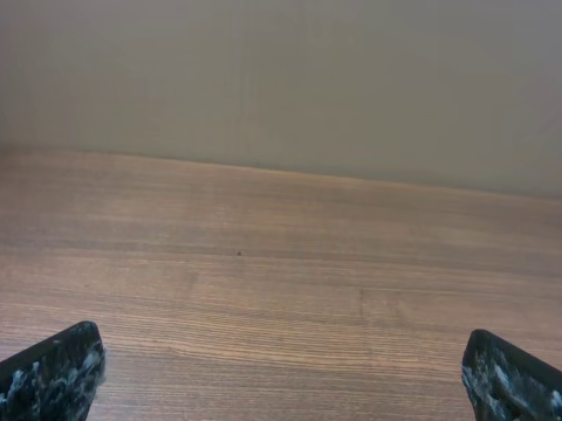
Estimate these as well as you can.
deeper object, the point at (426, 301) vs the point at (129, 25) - The point at (129, 25)
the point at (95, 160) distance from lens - 59.5 centimetres
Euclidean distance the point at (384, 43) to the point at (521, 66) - 21.0 centimetres
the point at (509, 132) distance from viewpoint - 60.3 centimetres
